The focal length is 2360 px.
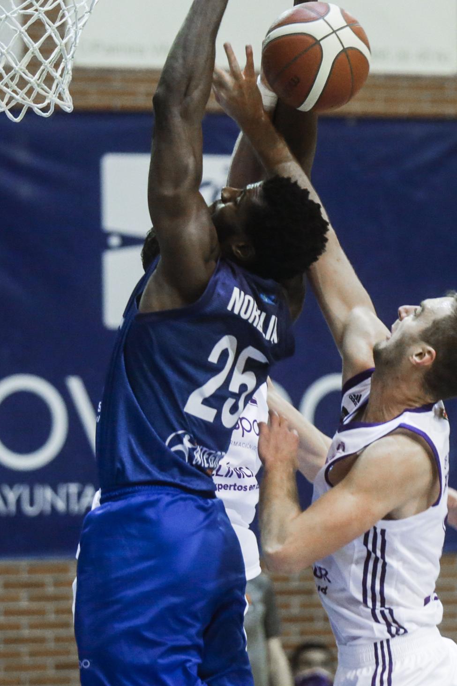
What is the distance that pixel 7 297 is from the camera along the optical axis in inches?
551

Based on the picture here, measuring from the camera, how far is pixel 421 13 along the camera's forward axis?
15.3m

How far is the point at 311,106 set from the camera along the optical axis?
6.81m

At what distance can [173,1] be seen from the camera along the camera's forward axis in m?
14.7

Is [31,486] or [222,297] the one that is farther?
[31,486]

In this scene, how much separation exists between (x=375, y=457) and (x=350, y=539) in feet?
0.77

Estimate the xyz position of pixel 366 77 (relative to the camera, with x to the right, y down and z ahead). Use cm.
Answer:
(41, -79, 697)

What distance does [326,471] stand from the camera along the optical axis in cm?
653

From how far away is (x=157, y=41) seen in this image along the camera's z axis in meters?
14.6

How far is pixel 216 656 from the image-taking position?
5.93 m

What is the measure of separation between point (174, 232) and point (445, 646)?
156cm

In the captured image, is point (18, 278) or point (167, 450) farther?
point (18, 278)

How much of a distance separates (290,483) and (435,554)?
539 mm

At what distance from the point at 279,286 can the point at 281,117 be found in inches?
42.1

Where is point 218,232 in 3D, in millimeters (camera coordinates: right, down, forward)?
(-25, -285, 6066)

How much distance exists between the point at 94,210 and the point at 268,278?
8.22 m

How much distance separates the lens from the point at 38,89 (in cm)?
794

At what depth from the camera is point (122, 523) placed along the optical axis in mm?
5676

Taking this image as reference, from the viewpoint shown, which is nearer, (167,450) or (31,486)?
(167,450)

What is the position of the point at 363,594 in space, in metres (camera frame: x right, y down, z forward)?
(0.36, 0.67, 6.33)

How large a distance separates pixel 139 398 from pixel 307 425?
1846 millimetres
